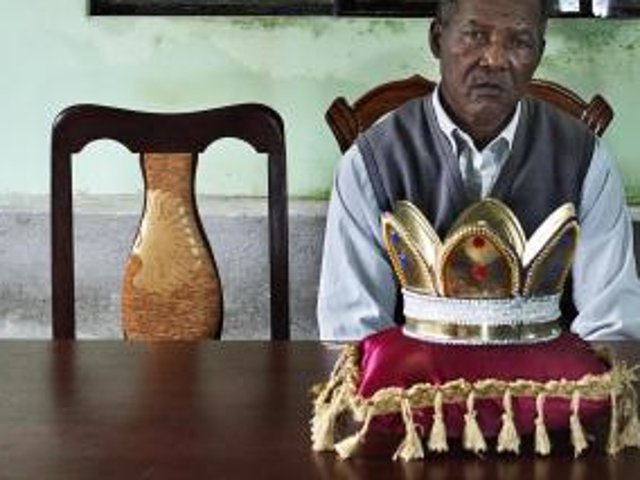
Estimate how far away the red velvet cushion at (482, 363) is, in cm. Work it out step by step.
Edge pixels: (358, 361), (609, 368)
Real span: about 27.6 cm
Apparent span = sqrt((609 - 358)^2 + (368 - 361)^2) = 251 px
Focal length: about 1380 px
Depth = focal length * real span / apparent span = 1380 * 27.6 / 251 = 151.7 cm
